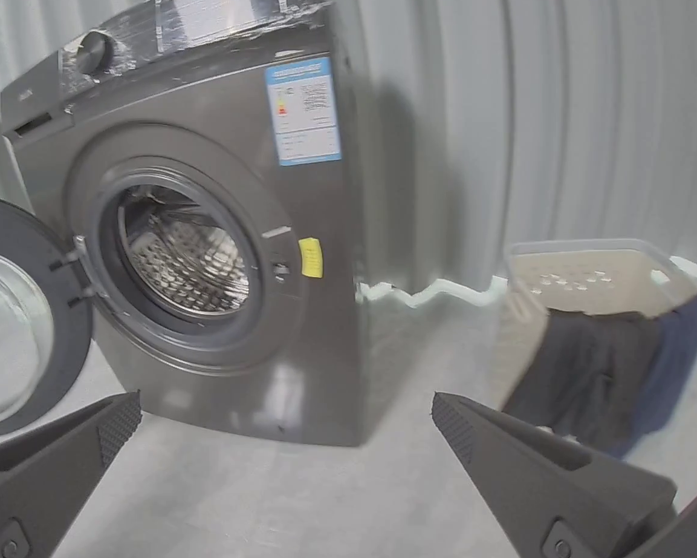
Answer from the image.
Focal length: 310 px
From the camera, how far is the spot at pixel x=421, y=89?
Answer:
71.0 cm.
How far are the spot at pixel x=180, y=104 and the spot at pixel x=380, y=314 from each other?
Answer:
87.3 cm.
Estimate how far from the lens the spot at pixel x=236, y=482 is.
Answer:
58.6 cm.
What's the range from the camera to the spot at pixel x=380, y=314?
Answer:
105.3 cm.
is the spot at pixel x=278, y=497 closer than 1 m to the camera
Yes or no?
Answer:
Yes.
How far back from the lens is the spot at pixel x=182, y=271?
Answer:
67.4 cm.
